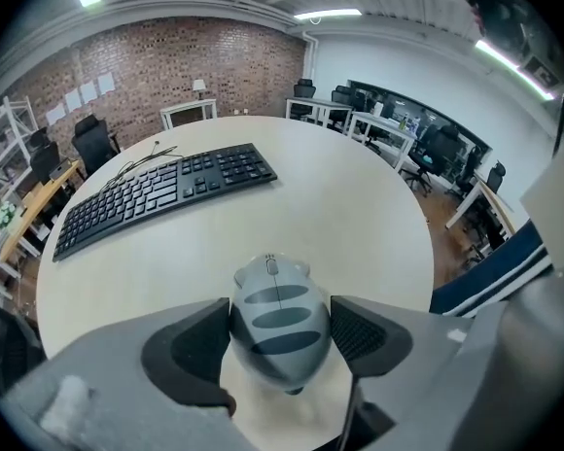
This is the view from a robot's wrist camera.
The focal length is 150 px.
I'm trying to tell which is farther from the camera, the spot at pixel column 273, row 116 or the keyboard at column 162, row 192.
Farther: the spot at pixel column 273, row 116

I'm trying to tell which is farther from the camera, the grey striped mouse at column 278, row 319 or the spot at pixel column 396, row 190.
Farther: the spot at pixel column 396, row 190

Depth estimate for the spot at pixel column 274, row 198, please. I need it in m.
Depth: 0.212 m.

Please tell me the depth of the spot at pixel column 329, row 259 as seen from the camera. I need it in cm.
Its depth is about 15.7 cm.

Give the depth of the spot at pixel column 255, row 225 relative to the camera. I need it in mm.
176 mm from the camera.

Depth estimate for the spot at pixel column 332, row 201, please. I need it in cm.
It's 22.1 cm away.

